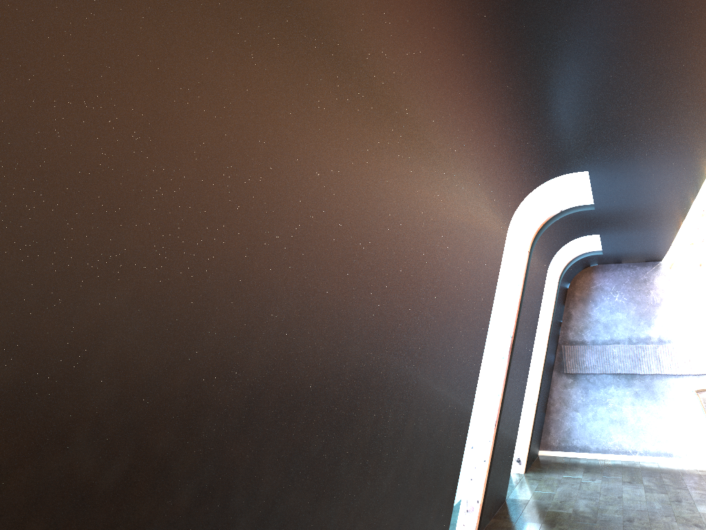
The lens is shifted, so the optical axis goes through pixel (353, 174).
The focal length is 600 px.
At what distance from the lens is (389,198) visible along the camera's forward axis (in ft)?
8.18

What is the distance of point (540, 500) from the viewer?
7.04 metres

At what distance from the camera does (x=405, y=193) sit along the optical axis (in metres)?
2.64

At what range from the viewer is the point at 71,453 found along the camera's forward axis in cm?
119

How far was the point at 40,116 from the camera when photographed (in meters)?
1.03

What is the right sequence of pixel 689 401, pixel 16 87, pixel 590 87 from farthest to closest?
pixel 689 401 > pixel 590 87 > pixel 16 87

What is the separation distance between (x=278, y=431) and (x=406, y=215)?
1.10m

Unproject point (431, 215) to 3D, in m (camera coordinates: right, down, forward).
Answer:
(0.39, 0.21, 3.02)

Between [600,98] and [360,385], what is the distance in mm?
2052

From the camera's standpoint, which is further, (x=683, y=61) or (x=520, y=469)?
(x=520, y=469)

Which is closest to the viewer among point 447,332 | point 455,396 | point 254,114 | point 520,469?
point 254,114

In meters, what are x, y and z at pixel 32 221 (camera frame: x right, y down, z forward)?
(-0.55, 0.08, 1.04)

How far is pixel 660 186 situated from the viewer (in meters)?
5.18

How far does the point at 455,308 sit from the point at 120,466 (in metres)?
2.65

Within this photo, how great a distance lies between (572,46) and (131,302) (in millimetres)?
2278

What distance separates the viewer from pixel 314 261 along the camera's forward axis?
1.99m

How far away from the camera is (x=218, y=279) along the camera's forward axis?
1538 mm

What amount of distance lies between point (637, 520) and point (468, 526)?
194 centimetres

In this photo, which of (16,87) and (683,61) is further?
(683,61)

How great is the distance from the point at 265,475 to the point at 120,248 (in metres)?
1.05

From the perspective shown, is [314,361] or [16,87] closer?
[16,87]

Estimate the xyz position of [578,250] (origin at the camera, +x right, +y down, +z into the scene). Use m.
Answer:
(3.35, 1.13, 8.99)

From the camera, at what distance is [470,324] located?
4.13 m
